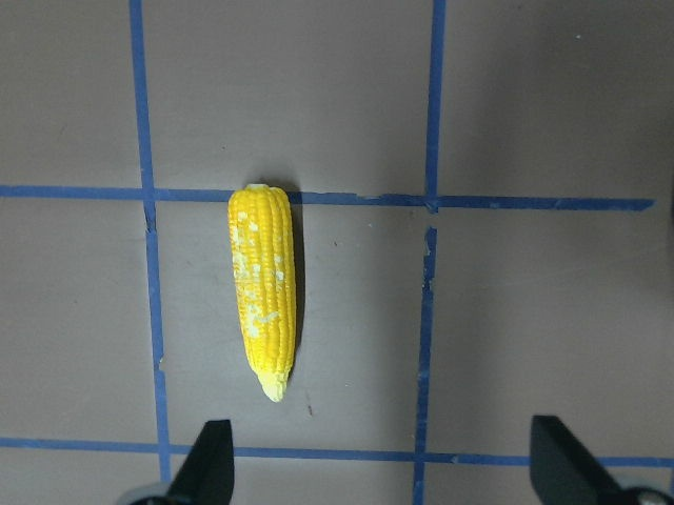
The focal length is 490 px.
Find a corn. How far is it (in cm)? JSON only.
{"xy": [260, 225], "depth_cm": 36.5}
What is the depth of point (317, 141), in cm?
40.0
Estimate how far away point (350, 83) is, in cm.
39.0
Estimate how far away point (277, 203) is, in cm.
37.0
